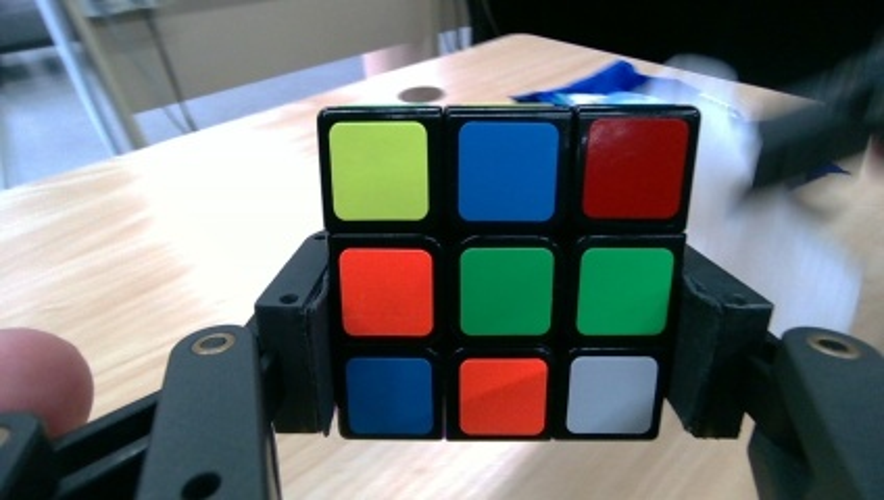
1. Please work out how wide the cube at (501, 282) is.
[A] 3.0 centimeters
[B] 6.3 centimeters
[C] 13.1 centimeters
B
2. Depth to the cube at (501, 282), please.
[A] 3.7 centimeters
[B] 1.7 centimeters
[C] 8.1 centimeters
C
